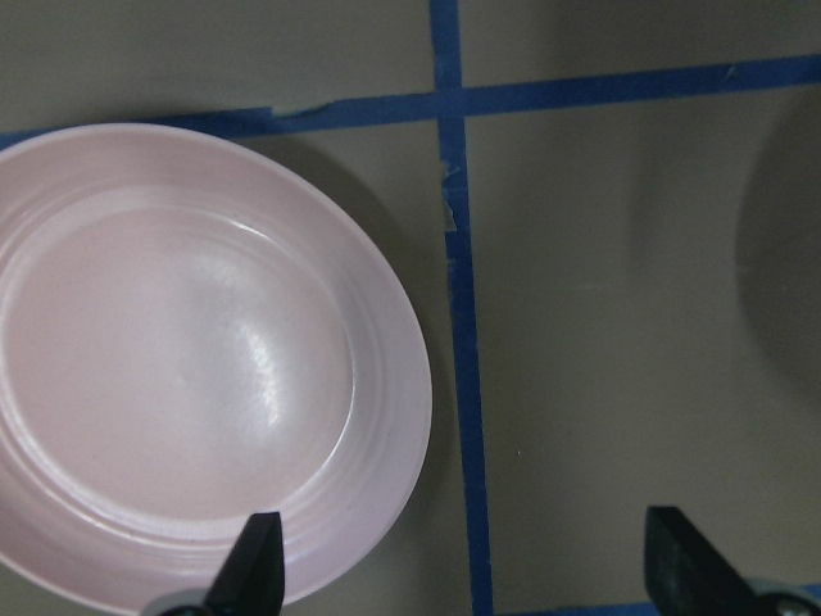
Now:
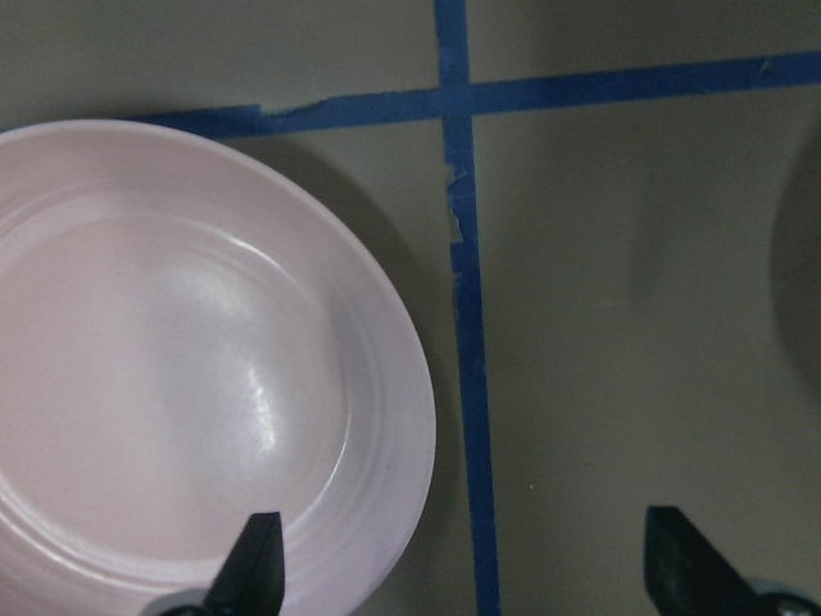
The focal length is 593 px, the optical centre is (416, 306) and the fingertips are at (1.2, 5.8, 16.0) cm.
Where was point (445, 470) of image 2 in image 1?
[441, 435]
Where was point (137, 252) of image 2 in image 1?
[161, 240]
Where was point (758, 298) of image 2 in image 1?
[725, 282]
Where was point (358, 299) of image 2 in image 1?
[361, 283]
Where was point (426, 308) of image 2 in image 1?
[423, 291]
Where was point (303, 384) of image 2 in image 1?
[311, 359]
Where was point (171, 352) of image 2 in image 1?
[191, 330]
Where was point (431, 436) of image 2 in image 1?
[428, 406]
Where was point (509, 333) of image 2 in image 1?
[499, 313]
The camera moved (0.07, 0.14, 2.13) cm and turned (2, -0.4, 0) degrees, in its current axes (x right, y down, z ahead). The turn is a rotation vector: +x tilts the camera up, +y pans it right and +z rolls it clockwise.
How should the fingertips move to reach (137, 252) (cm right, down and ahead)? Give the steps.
Match in image 1: (161, 240)
Lens distortion: small
Without the rotation = (161, 240) rotated by (-2, 0.4, 0) degrees = (167, 261)
Parallax in x = 167 - 137 = 30 px
Pixels from centre = 167 - 416 = -249 px
Depth = (focal length * move right - pixels from centre * move ahead) / parallax = (593 * 0.07 - (-249) * 2.13) / 30 = (41.51 - (-530.37)) / 30 = 571.88 / 30 = 19.1 cm
Right of the camera = (x - centre x) * depth / focal length = (137 - 416) * 19.1 / 593 = -9.0 cm
Down from the camera = (y - centre y) * depth / focal length = (252 - 306) * 19.1 / 593 = -1.7 cm
Offset = (right, down, depth) - fingertips = (-9.0, -1.7, 19.1) - (1.2, 5.8, 16.0) = (-10.2, -7.5, 3.1) cm
If I closed now, would that point be between the fingertips? no
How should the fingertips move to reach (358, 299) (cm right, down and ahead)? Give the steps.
Match in image 1: (361, 283)
Lens distortion: small
Without the rotation = (361, 283) rotated by (-2, 0.4, 0) degrees = (365, 304)
Parallax in x = 365 - 358 = 7 px, too small to triangulate
Depth by eye ~ 20.3 cm
Right of the camera = (x - centre x) * depth / focal length = (358 - 416) * 20.3 / 593 = -2.0 cm
Down from the camera = (y - centre y) * depth / focal length = (299 - 306) * 20.3 / 593 = -0.2 cm
Offset = (right, down, depth) - fingertips = (-2.0, -0.2, 20.3) - (1.2, 5.8, 16.0) = (-3.2, -6.0, 4.3) cm
If I closed now, would that point be between the fingertips? no
